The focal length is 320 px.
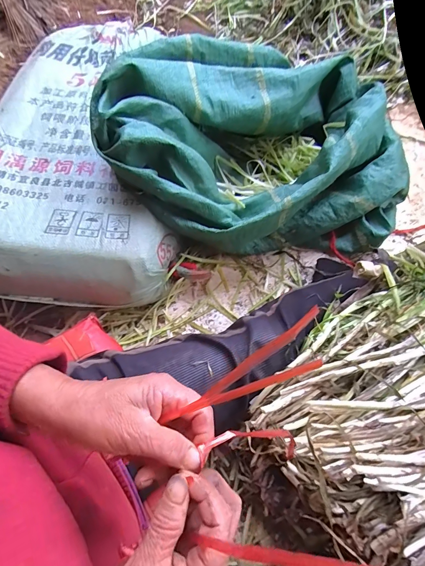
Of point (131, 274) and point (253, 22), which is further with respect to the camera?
point (253, 22)

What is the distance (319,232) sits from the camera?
0.65m

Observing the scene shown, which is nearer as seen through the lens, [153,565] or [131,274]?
[153,565]

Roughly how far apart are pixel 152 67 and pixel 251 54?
25.5 cm

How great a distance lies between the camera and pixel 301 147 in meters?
0.72

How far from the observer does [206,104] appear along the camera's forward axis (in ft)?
1.93

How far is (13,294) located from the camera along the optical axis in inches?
22.62

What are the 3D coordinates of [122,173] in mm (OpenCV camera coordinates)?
(-146, -178, 516)

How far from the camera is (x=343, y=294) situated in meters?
0.53

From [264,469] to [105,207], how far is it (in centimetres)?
48.8

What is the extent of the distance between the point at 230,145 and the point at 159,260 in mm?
365

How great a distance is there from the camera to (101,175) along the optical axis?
1.946 feet

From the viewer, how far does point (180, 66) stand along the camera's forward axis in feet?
1.89

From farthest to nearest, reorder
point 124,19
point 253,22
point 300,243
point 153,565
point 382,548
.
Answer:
1. point 124,19
2. point 253,22
3. point 300,243
4. point 382,548
5. point 153,565

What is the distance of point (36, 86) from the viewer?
0.67m

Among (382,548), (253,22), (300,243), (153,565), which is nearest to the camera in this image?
(153,565)

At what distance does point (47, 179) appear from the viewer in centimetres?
58.6

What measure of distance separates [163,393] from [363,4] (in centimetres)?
122.8

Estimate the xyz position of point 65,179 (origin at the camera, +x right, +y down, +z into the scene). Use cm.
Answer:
(-27.1, -19.1, 58.7)

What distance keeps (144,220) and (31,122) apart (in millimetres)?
333

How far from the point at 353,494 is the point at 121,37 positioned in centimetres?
102.1

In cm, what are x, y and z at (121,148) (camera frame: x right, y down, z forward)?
(-14.1, -20.9, 49.1)
